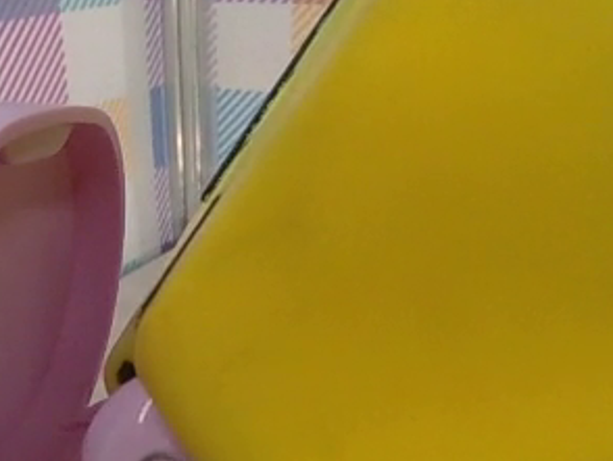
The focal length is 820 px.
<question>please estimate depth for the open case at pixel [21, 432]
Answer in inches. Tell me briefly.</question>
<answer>From the viewpoint of this photo, the open case at pixel [21, 432] is 3.2in away.</answer>
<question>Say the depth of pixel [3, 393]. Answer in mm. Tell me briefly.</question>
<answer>From the lens, pixel [3, 393] is about 82mm away.</answer>
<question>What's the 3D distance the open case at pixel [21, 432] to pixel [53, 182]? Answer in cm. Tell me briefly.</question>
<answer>Pixel [53, 182] lies at a distance from the open case at pixel [21, 432] of about 2.8cm.</answer>
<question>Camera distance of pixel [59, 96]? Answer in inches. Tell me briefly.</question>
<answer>Looking through the camera, pixel [59, 96] is about 29.3in away.</answer>
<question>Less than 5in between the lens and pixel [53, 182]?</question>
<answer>yes</answer>
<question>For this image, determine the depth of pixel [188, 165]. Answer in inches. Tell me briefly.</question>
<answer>Pixel [188, 165] has a depth from the camera of 36.1in.</answer>
